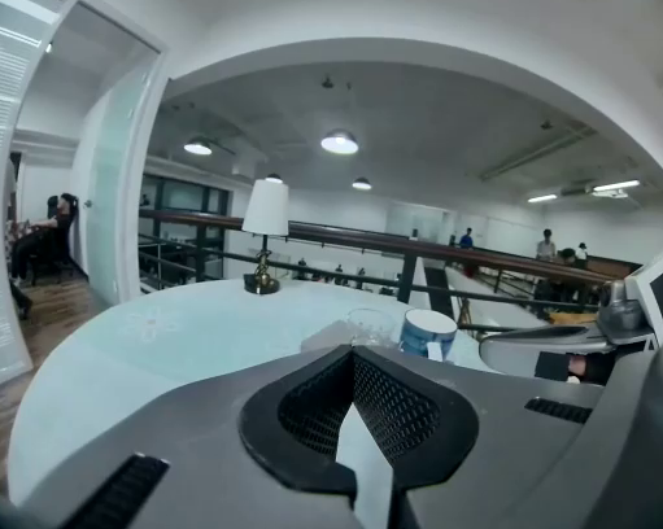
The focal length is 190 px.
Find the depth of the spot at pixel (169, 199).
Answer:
359.2 centimetres
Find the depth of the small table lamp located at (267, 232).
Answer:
58.9 centimetres
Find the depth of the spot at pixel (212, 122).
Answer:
320.3 centimetres
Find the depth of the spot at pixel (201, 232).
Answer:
115.1 centimetres
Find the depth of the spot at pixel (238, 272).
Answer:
493.0 centimetres
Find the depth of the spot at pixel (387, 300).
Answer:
73.5 centimetres
